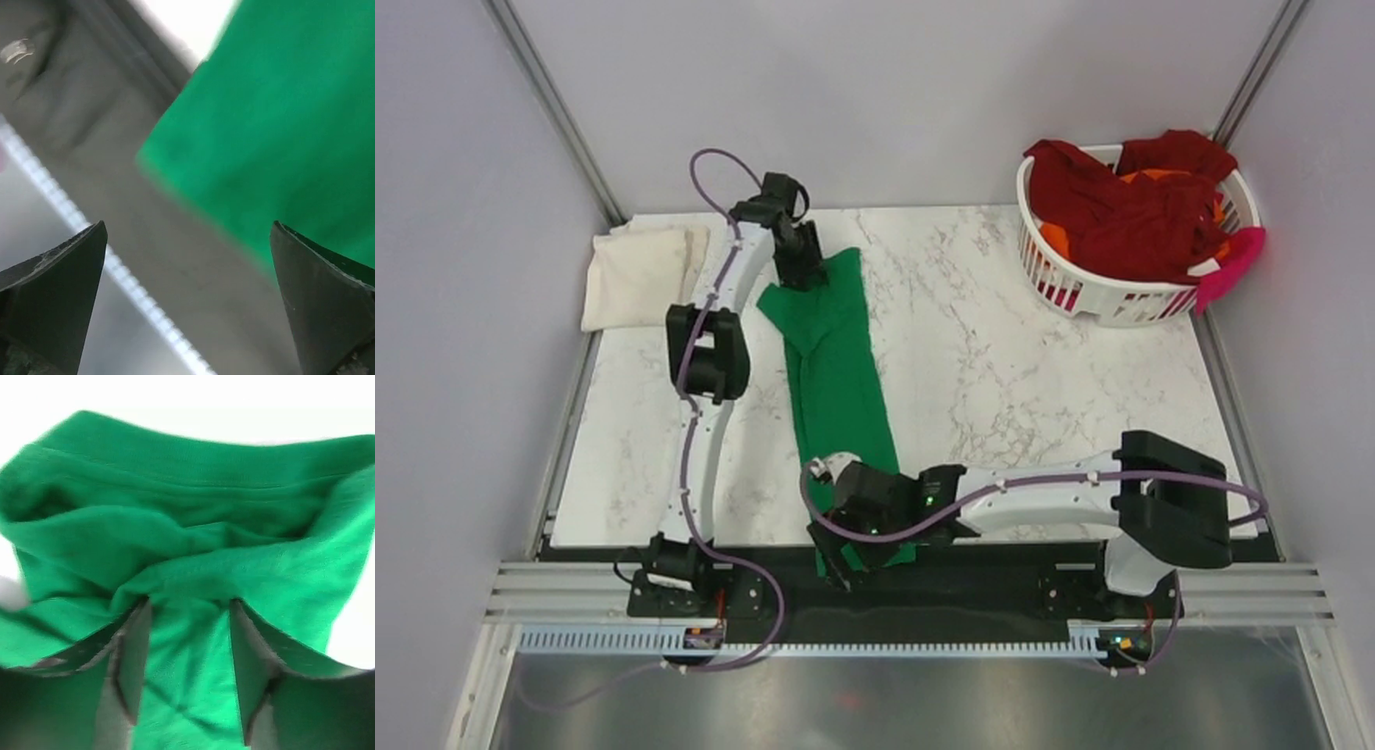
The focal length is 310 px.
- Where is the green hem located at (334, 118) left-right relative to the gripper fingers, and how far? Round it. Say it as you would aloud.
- Seven centimetres to the right
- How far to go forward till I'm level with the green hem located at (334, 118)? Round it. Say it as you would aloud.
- Four centimetres
